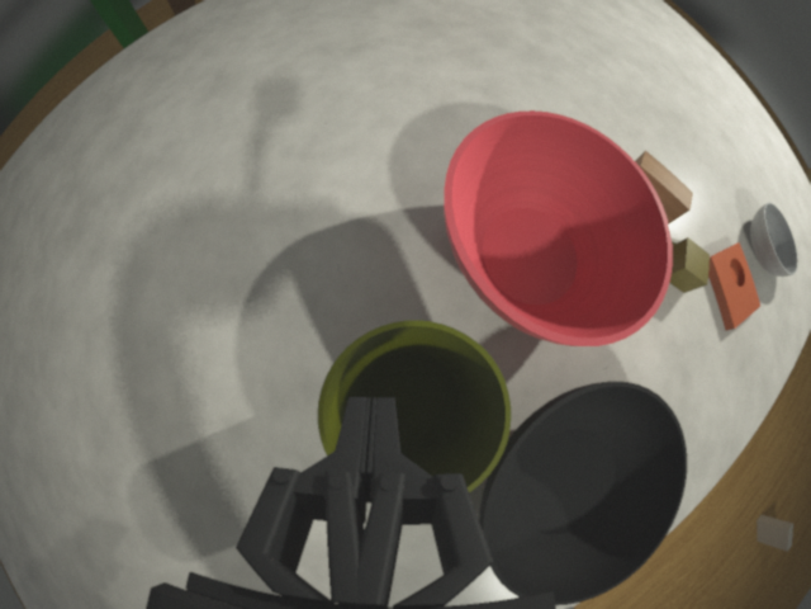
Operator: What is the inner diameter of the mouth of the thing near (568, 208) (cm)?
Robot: 16
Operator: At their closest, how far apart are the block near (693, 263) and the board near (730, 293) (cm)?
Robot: 3
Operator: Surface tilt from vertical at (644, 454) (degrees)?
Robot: 44
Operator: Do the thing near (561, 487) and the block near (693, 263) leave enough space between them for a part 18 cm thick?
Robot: Nope.
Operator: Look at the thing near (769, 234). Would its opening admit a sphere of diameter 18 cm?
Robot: Nope.
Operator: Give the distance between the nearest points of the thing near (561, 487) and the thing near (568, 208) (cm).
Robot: 3
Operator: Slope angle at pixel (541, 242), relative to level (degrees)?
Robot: 0
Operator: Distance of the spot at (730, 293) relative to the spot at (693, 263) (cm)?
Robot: 10
